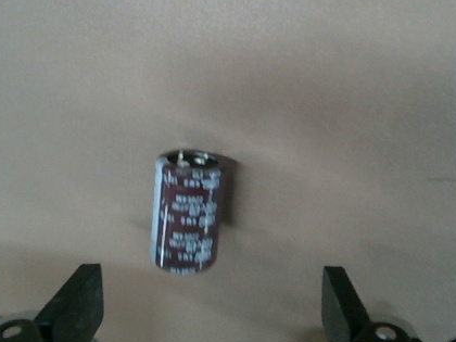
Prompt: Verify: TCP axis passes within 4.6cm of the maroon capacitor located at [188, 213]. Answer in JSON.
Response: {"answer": true}

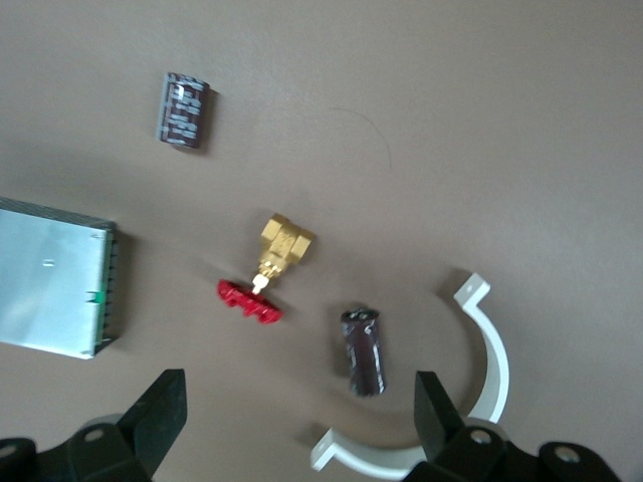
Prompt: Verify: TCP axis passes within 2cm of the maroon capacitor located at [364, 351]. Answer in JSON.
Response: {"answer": false}

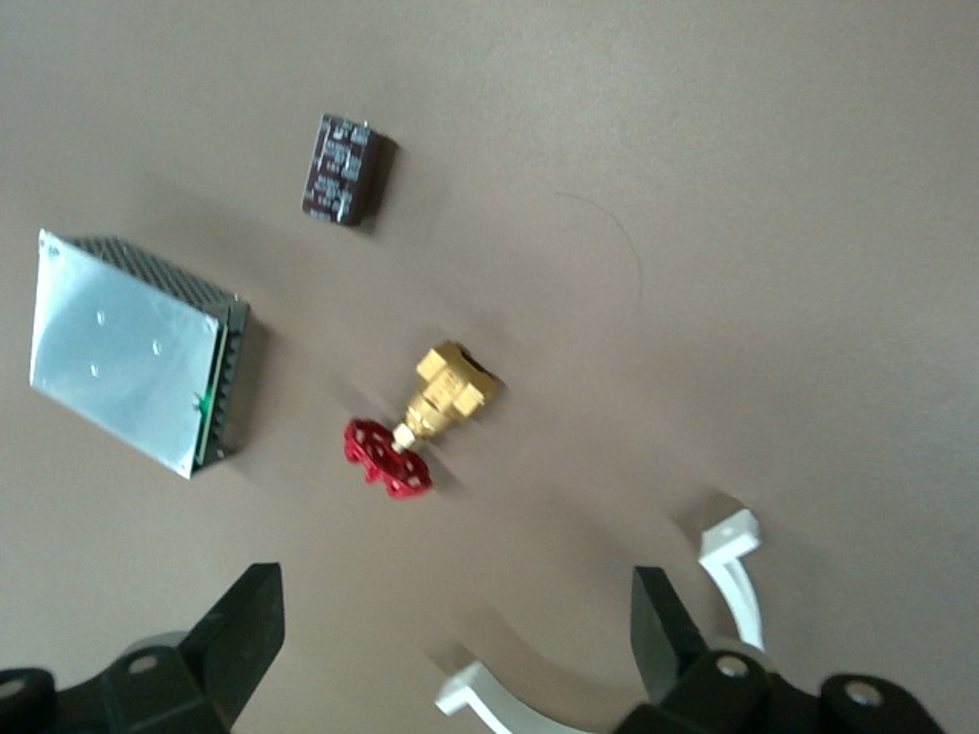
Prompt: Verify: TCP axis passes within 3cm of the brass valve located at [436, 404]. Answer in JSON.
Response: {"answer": false}

